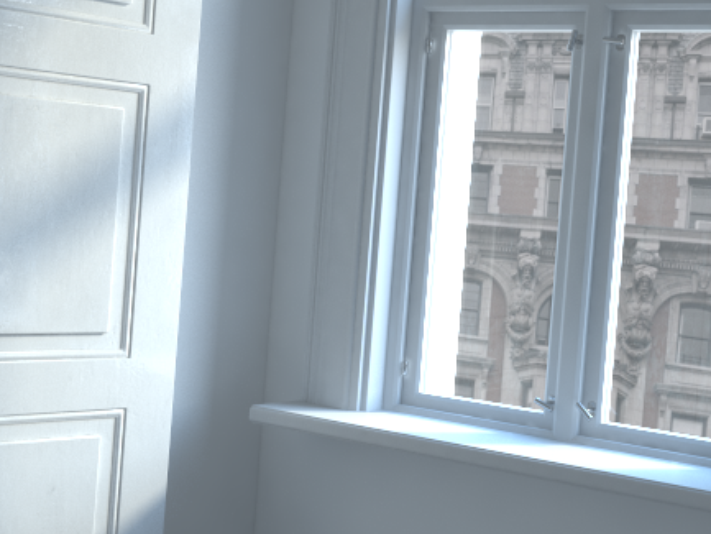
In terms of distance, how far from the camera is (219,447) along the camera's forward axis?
3771mm

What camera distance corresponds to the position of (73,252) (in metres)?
3.19

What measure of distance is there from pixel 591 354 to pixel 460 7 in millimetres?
908

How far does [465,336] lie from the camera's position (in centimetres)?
358

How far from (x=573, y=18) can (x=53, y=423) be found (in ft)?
4.84

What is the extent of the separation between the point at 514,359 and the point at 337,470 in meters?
0.57

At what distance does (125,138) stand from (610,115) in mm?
1086

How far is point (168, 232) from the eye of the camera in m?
3.35

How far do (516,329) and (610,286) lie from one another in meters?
0.29

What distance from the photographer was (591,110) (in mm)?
3300

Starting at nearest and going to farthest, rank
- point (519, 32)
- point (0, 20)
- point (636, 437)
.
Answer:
point (0, 20) < point (636, 437) < point (519, 32)

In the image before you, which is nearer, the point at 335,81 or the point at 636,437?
the point at 636,437

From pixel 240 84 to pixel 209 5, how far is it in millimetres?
219

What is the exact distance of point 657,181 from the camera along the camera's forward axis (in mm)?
3249

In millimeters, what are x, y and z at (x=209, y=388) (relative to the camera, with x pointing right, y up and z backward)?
(-363, -304, -3724)

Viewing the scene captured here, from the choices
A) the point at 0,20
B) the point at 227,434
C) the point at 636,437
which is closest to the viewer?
the point at 0,20

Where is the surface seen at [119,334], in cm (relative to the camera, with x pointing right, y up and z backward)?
(-52, -15, -329)

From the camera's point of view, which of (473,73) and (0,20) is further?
(473,73)

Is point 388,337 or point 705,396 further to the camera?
point 388,337

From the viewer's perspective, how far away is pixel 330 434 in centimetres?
344

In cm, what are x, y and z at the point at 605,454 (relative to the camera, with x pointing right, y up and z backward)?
(55, -42, -320)

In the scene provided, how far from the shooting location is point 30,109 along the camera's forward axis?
3092mm

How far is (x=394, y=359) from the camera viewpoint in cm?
365
